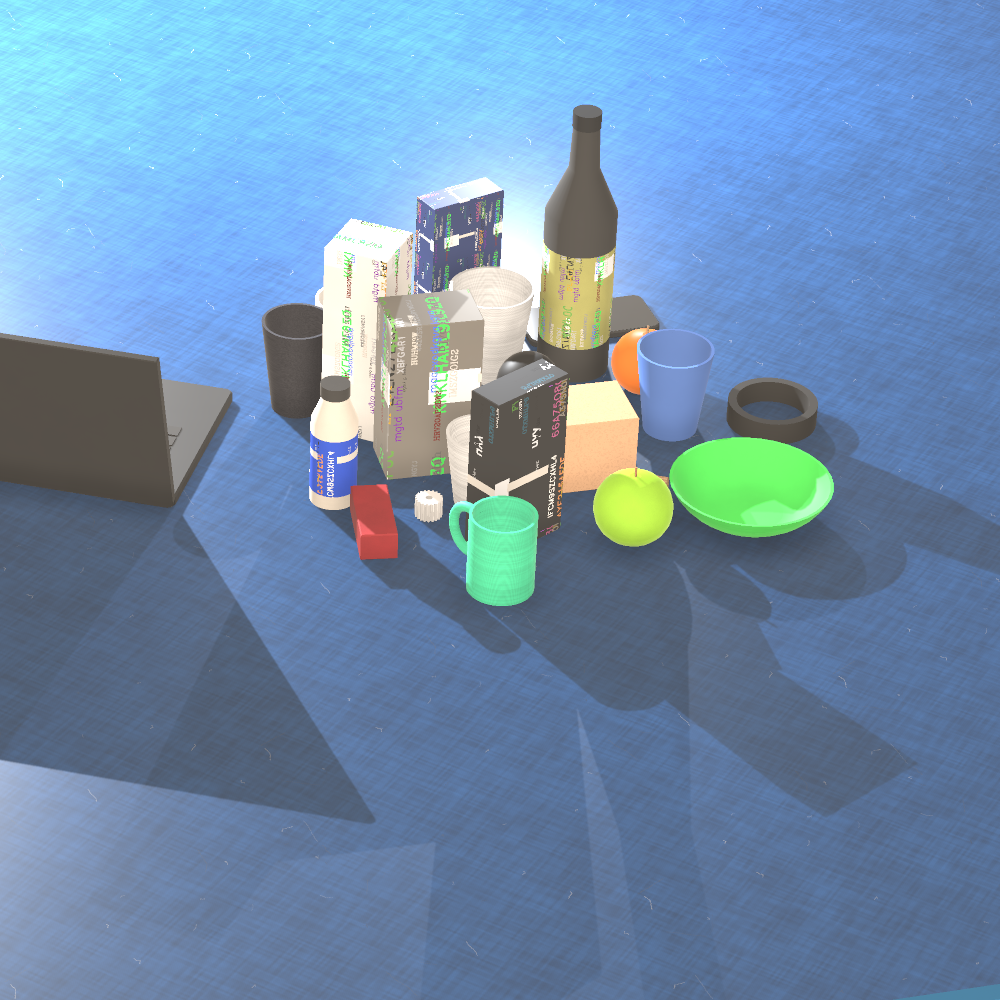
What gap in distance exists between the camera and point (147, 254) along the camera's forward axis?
13.893 feet

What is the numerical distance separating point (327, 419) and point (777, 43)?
3.954 ft

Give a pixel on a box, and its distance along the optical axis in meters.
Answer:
(520, 440), 3.702 meters

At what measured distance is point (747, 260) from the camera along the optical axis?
14.046 feet

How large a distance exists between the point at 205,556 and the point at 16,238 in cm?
66.5

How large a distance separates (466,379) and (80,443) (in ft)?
1.28

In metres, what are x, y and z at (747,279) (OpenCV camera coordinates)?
(0.274, -0.244, 4.245)

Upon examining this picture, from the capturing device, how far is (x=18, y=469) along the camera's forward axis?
12.523 feet

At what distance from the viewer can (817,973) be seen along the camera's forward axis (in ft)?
10.67

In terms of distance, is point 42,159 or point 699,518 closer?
point 699,518

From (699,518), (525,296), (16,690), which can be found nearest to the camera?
(16,690)

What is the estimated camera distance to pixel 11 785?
3422 millimetres

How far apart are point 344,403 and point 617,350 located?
1.213 ft

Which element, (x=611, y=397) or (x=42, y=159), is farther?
(x=42, y=159)

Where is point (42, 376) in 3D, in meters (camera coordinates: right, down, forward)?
(-0.442, -0.119, 3.707)

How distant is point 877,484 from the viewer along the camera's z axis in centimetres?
390.3

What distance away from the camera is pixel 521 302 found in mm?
3981

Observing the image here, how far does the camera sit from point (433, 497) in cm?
380.9

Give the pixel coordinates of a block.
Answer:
(373, 522)
